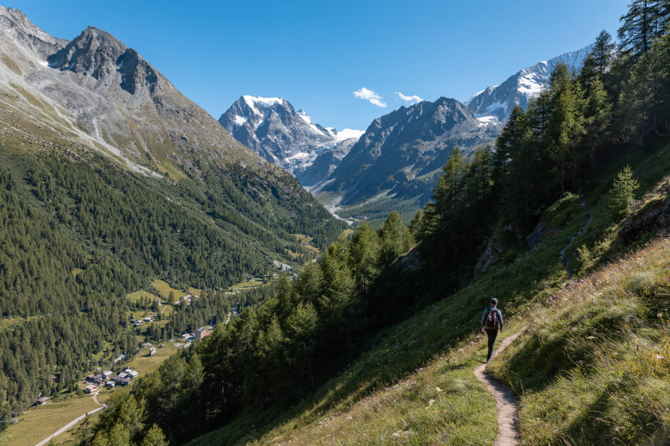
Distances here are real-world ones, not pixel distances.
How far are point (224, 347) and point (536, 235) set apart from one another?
55868mm

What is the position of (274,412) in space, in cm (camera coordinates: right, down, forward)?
(-780, 2451, 3600)

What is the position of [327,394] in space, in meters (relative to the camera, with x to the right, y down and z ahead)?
(-0.67, 15.24, 24.88)

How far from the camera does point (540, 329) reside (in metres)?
10.1

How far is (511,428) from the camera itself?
22.3 ft

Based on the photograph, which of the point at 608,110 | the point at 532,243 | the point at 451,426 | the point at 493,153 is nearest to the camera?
the point at 451,426

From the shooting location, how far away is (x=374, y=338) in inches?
1462

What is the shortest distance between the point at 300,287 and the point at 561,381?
37.8 m

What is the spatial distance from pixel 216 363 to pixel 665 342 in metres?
64.0

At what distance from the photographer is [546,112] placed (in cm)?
3822

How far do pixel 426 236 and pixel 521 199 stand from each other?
1494 centimetres

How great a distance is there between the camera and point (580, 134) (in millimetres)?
33094

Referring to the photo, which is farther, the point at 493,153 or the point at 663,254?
the point at 493,153

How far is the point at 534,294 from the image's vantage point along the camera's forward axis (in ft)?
59.7

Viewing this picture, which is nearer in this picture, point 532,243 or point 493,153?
point 532,243

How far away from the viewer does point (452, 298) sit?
98.9 ft

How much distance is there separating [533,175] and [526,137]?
4940 mm

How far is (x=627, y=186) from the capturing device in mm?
20312

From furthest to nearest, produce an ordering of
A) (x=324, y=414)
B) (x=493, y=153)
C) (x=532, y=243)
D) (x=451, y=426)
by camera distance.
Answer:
(x=493, y=153)
(x=532, y=243)
(x=324, y=414)
(x=451, y=426)

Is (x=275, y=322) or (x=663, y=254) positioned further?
(x=275, y=322)

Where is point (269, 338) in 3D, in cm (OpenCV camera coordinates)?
(-866, 1521, 3678)

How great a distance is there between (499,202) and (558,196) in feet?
26.3

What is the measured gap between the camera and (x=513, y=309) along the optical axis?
58.4 feet
